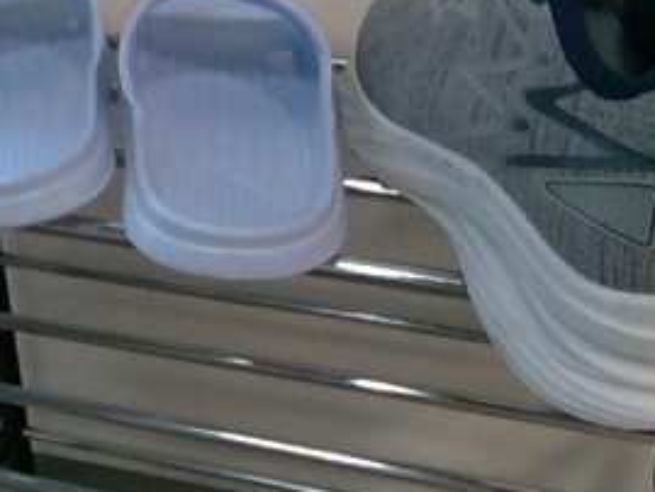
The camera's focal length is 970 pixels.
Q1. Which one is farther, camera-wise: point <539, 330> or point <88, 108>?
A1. point <88, 108>

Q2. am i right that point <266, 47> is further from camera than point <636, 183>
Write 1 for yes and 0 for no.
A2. 1

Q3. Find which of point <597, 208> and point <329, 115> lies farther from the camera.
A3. point <329, 115>

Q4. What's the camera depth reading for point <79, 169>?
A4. 16.1 in

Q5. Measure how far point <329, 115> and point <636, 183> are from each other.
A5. 6.1 in

